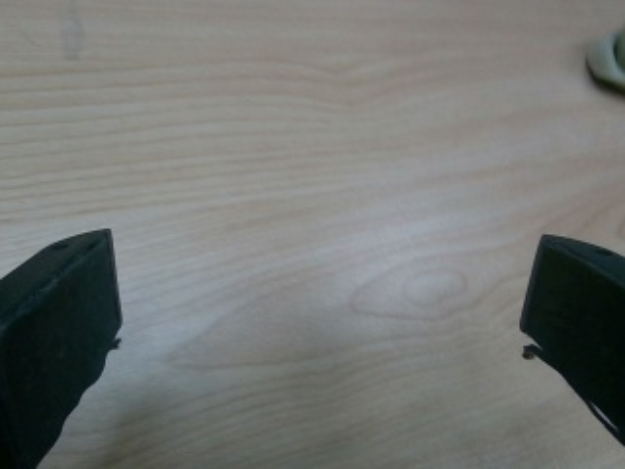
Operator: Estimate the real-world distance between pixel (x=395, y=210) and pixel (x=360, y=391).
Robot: 7.2 centimetres
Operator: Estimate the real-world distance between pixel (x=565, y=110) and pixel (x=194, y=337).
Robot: 22.7 centimetres
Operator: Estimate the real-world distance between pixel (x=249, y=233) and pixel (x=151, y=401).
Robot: 6.1 centimetres
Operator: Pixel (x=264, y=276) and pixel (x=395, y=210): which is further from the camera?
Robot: pixel (x=395, y=210)
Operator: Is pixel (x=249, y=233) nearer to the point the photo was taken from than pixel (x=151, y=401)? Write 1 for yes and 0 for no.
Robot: 0
